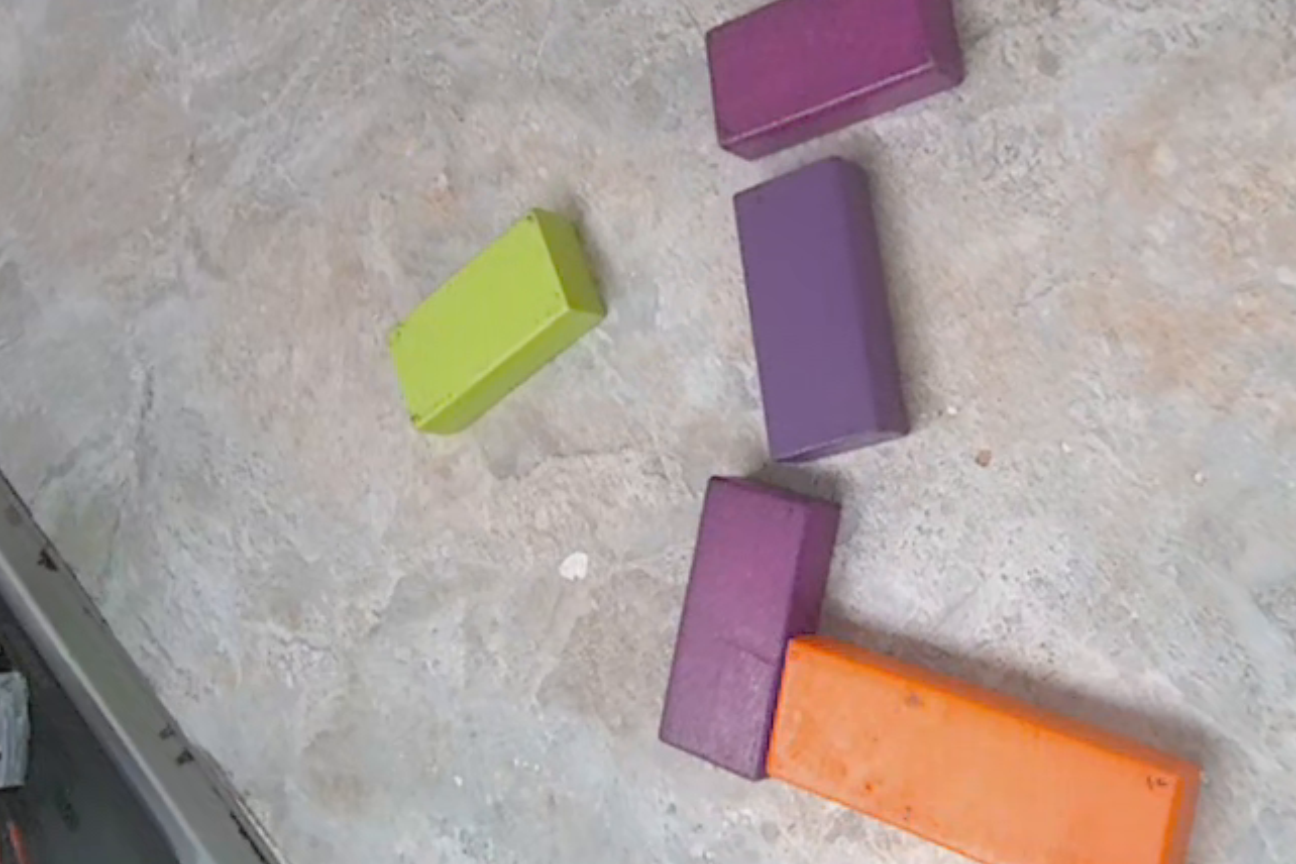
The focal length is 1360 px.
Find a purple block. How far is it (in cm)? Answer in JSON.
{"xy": [826, 55], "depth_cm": 31.9}
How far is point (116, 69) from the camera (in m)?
0.498
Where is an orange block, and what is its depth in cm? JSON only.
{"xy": [1014, 786], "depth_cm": 27.4}
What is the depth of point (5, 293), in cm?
52.0
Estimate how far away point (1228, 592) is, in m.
0.272
